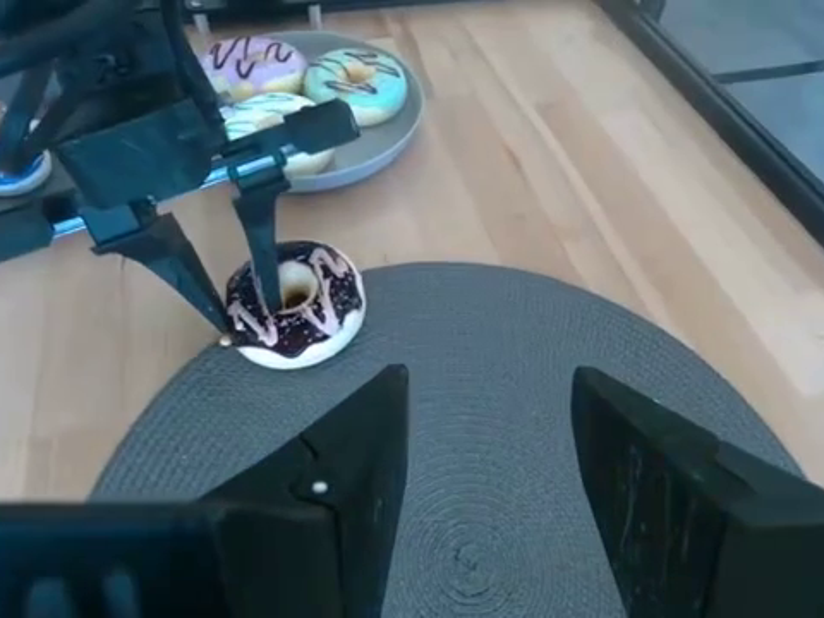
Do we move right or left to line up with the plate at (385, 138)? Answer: In the photo, the plate at (385, 138) is found to the left of the gripper.
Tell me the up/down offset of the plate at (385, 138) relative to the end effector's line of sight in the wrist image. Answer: In the wrist view, the vertical jog that puts the tool tip in line with the plate at (385, 138) is 0.028 metres up.
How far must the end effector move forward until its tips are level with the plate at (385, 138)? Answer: The plate at (385, 138) lies ahead of the gripper tips, along the gripper axis, by 0.348 metres.
